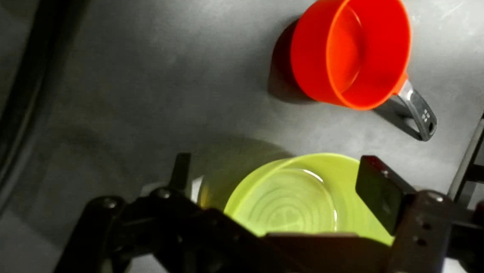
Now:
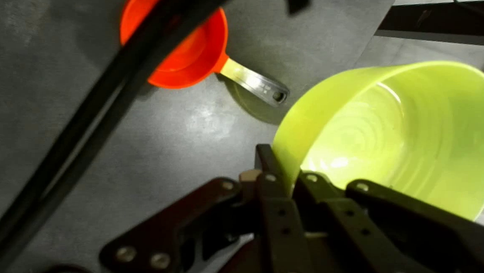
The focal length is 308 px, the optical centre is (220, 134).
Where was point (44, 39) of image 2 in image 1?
[192, 62]
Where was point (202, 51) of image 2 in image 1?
[357, 78]
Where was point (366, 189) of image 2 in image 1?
on the gripper
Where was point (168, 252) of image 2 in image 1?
on the gripper
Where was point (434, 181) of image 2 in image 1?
out of view
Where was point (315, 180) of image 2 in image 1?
on the gripper
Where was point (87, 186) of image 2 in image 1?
hidden
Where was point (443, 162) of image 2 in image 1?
out of view
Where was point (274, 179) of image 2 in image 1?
on the gripper
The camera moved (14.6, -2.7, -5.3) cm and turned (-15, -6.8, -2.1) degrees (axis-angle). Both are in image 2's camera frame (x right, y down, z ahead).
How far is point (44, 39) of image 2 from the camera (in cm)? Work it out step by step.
Match in image 1: (192, 62)
Lens distortion: small
With the camera's turn undone = (192, 62) rotated by (15, 6.8, 2.1) degrees = (232, -31)
Parallax in x = 232 - 44 = 188 px
Pixels from centre = 232 - 220 = 12 px
Depth = (focal length * move right - pixels from centre * move ahead) / parallax = (308 * 14.6 - 12 * (-5.3)) / 188 = (4496.8 - (-63.6)) / 188 = 4560.4 / 188 = 24.3 cm
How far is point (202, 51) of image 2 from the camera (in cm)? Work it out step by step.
Match in image 1: (357, 78)
Lens distortion: small
With the camera's turn undone = (357, 78) rotated by (15, 6.8, 2.1) degrees = (423, -12)
Parallax in x = 423 - 202 = 221 px
Pixels from centre = 423 - 220 = 203 px
Depth = (focal length * move right - pixels from centre * move ahead) / parallax = (308 * 14.6 - 203 * (-5.3)) / 221 = (4496.8 - (-1075.9)) / 221 = 5572.7 / 221 = 25.2 cm
